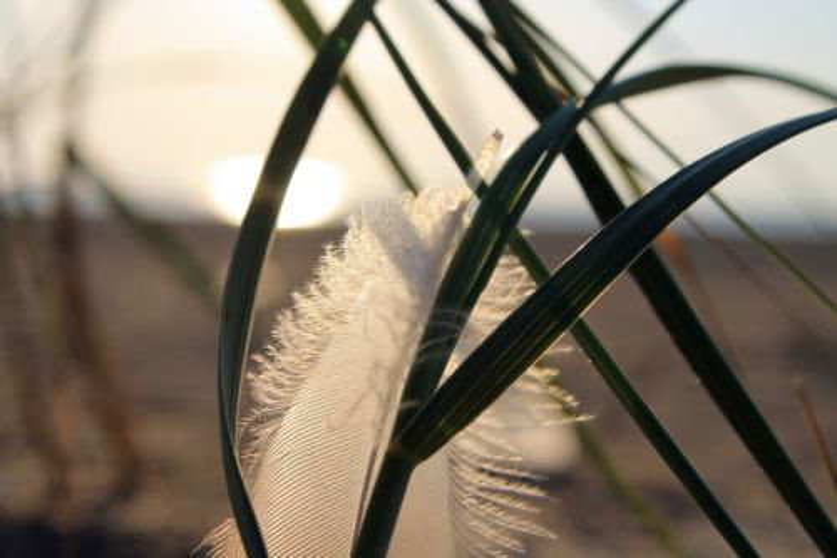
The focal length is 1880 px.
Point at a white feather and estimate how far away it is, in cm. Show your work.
Pixel: (360, 399)
Edges: (347, 553), (407, 198)
Apparent size = sqrt((407 - 347)^2 + (553 - 198)^2) = 360 px
True size: about 5.0 cm
Depth = focal length * true size / apparent size = 1880 * 5.0 / 360 = 26.1 cm
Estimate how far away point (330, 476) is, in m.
0.263
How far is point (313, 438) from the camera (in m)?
0.262
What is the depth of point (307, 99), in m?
0.241
